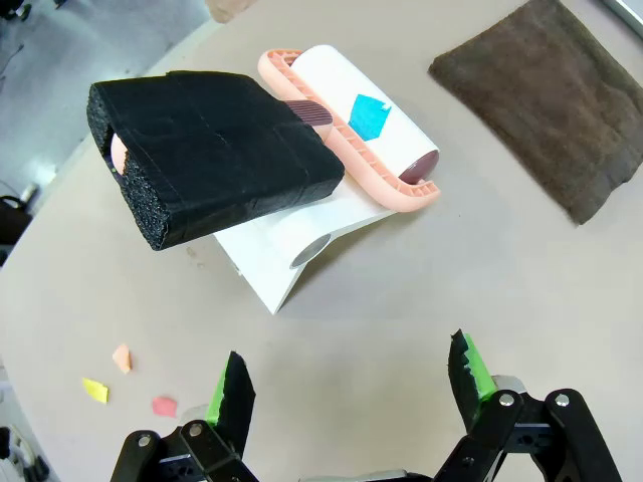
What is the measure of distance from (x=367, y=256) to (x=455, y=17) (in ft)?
0.73

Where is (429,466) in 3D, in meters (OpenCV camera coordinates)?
(0.070, 0.144, 0.218)

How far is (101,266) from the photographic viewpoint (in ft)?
0.90

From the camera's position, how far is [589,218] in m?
0.21

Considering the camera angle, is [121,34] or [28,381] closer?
[28,381]

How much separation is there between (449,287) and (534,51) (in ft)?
0.68

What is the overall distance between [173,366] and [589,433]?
0.27m

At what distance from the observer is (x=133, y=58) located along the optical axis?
1.14m

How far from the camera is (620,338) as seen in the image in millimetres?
205

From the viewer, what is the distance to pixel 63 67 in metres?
1.00

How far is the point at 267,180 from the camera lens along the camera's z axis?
12.4 centimetres

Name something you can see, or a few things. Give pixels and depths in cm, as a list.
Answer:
- black foam block (216,155): 11.7 cm
- white stand (286,256): 15.8 cm
- lint roller (352,121): 18.2 cm

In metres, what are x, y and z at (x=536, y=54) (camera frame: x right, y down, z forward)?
(0.168, -0.167, 0.228)

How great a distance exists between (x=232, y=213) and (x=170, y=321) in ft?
0.59

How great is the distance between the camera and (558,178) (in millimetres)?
214

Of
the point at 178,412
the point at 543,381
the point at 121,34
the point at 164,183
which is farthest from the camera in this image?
the point at 121,34

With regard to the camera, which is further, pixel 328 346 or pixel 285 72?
pixel 328 346

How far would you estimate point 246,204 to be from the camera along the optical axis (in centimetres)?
11.7
